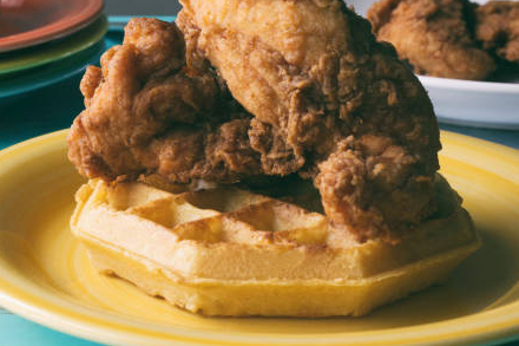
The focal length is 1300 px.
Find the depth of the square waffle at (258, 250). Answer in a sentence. The camera is 39.1 cm from the square waffle at (258, 250).
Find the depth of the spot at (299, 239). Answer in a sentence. The camera is 40.0 cm from the spot at (299, 239).
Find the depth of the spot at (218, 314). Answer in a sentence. The camera is 39.5 cm from the spot at (218, 314).
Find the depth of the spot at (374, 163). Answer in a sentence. The camera is 38.2 cm from the spot at (374, 163).
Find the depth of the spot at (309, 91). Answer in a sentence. The camera is 39.2 cm from the spot at (309, 91).
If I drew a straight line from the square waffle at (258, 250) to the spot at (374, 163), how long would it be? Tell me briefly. About 4.3 cm apart.
